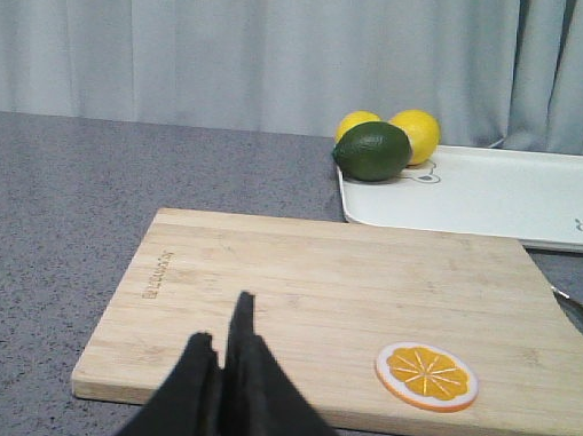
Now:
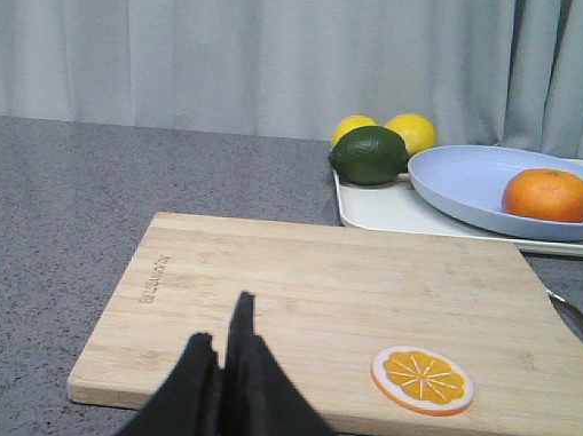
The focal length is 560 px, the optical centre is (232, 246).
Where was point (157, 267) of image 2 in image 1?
[160, 262]
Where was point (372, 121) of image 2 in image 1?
[376, 117]
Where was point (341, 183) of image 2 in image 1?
[345, 179]
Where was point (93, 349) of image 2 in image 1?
[96, 344]
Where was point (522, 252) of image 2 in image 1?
[527, 248]
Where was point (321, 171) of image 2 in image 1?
[324, 167]
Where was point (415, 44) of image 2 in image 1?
[419, 39]
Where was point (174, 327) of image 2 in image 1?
[177, 323]
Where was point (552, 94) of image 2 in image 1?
[557, 90]
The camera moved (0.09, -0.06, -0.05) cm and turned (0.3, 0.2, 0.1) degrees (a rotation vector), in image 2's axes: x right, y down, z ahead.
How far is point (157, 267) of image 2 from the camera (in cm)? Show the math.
In image 1: (160, 262)
Lens distortion: small
With the camera's turn undone = (160, 262) rotated by (-0.3, -0.2, -0.1) degrees = (158, 265)
Parallax in y = 265 - 267 = -2 px, too small to triangulate
Depth by eye ≈ 44.4 cm
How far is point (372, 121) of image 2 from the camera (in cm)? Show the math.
In image 1: (376, 117)
Lens distortion: small
With the camera's turn undone = (376, 117) rotated by (-0.3, -0.2, -0.1) degrees = (374, 120)
Parallax in x = 374 - 372 = 2 px, too small to triangulate
Depth by eye ≈ 70.6 cm
